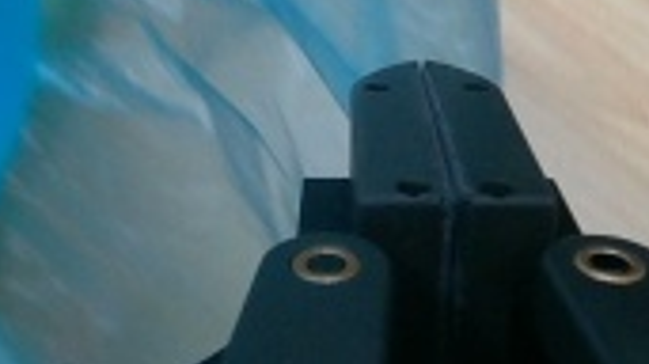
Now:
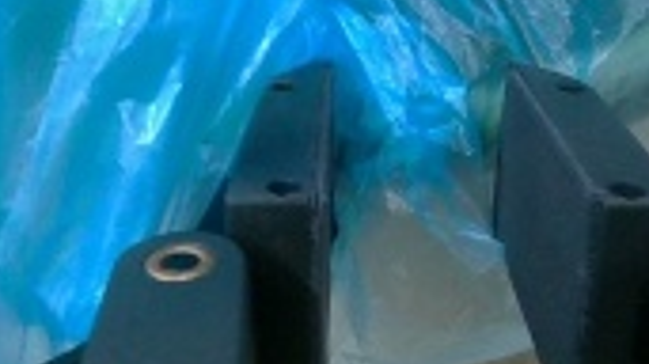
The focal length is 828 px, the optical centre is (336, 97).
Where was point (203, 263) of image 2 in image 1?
on the gripper
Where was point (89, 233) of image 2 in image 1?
out of view
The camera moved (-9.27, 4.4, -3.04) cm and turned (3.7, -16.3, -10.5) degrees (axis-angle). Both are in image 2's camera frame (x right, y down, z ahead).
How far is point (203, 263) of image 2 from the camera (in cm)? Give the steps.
Match in image 1: it moves with the camera, so can't triangulate
Estimated depth ≈ 7.1 cm
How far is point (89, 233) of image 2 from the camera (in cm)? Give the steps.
Match in image 1: out of view, so can't triangulate
Estimated depth ≈ 12.9 cm
